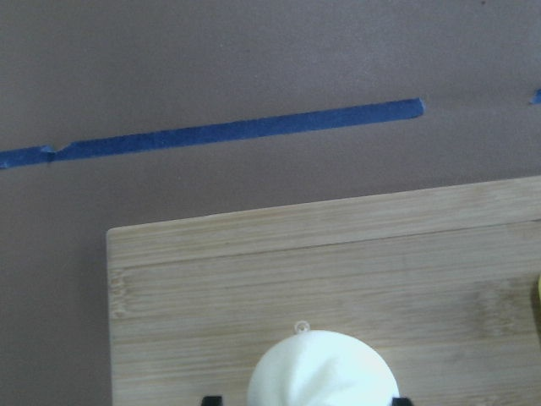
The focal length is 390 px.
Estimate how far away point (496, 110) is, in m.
0.194
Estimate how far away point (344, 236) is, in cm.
17.6
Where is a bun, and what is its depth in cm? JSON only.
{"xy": [323, 369], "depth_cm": 14.0}
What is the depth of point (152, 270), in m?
0.182
